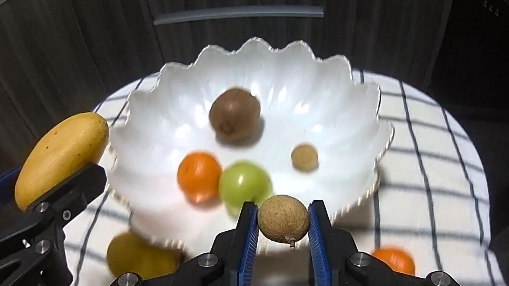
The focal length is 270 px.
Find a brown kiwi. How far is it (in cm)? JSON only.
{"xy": [235, 116], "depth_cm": 27.6}
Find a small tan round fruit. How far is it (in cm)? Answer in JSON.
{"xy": [305, 158], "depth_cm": 26.4}
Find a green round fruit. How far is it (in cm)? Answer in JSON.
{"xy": [244, 186], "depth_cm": 22.0}
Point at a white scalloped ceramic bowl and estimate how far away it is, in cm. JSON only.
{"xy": [174, 83], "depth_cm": 32.3}
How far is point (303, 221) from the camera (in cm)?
10.9
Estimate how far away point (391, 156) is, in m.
0.29
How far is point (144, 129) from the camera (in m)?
0.28
